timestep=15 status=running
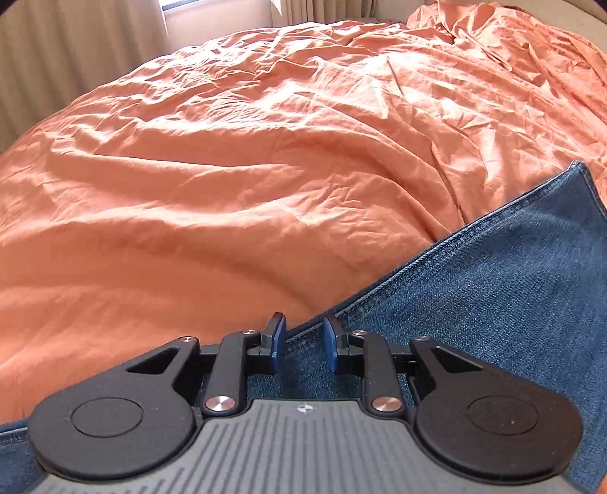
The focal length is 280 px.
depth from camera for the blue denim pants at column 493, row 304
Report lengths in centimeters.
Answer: 14.6 cm or so.
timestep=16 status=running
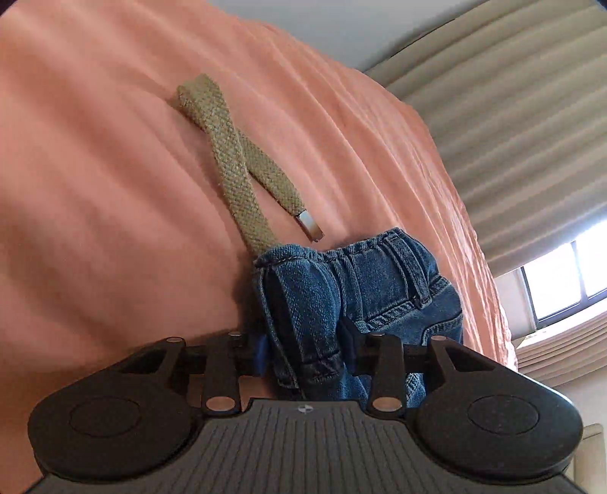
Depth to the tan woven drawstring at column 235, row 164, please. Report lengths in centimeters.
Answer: Maybe 11.0 cm.
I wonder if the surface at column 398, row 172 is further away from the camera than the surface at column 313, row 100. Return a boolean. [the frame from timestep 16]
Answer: true
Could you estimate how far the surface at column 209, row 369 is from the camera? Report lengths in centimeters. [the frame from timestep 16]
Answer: I'd estimate 7.4 cm.
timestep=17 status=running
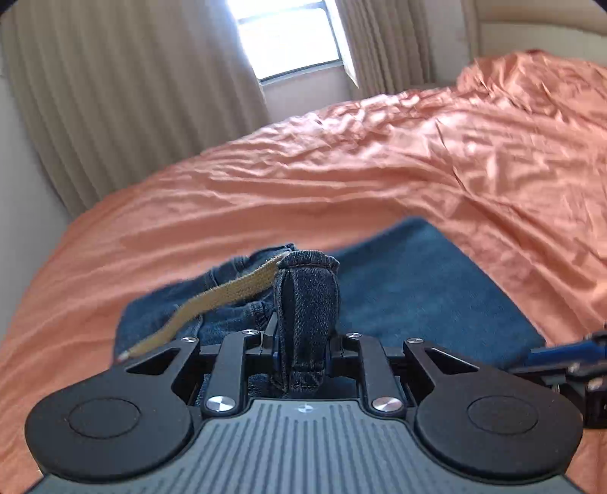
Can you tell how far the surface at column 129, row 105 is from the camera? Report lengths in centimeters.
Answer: 117.2 cm or so.
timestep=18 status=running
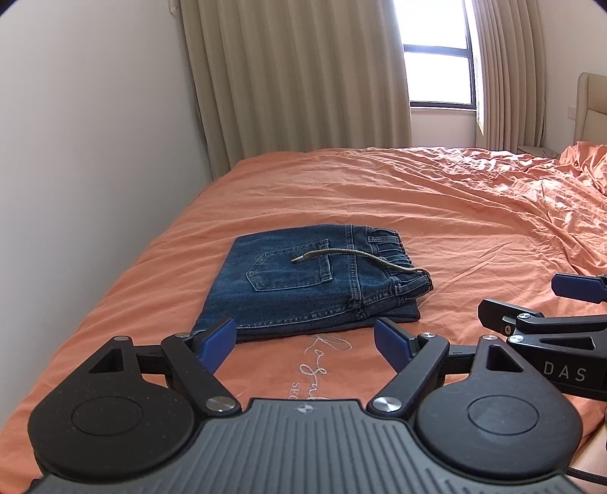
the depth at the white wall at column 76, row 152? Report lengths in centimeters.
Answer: Maybe 74.5 cm.
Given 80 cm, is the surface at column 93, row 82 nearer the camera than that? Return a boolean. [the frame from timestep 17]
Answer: false
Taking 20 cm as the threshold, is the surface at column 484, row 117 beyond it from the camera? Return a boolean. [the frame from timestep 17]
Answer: true
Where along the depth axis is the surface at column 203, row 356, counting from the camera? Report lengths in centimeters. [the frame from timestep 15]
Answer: About 9.0 cm.
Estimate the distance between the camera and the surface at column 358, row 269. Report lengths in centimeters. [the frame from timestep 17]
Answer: 30.7 cm.
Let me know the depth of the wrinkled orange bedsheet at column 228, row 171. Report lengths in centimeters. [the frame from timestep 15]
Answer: Estimated at 22.1 cm.
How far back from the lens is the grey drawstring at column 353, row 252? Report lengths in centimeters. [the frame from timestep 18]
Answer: The depth is 43.3 cm.
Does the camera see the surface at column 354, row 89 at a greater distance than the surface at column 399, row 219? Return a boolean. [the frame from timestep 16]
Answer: true
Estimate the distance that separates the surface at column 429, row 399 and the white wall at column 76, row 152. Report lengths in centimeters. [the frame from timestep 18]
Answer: Roughly 117.4 cm.
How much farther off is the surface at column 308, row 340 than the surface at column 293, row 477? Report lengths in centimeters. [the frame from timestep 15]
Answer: Just about 9.6 cm.
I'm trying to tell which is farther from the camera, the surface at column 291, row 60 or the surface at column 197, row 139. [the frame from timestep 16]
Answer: The more distant is the surface at column 291, row 60.
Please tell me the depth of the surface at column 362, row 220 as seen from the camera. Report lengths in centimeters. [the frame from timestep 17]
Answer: Estimated at 37.5 cm.
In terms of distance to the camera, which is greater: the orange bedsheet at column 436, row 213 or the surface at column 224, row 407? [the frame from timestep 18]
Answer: The orange bedsheet at column 436, row 213 is the farther one.
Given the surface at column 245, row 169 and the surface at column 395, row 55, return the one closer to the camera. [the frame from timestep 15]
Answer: I'd say the surface at column 245, row 169.
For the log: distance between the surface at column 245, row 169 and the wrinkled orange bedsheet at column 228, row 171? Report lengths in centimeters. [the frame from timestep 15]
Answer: Around 1.5 cm.
